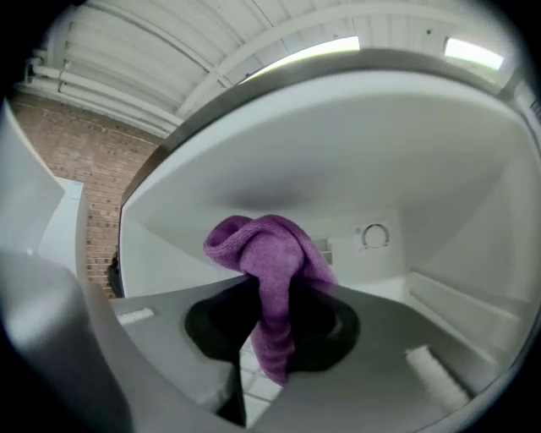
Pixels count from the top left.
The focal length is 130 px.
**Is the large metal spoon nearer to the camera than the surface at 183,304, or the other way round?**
Not in view

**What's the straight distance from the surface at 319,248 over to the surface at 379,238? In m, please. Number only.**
0.101

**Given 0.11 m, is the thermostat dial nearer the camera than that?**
No

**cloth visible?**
Yes

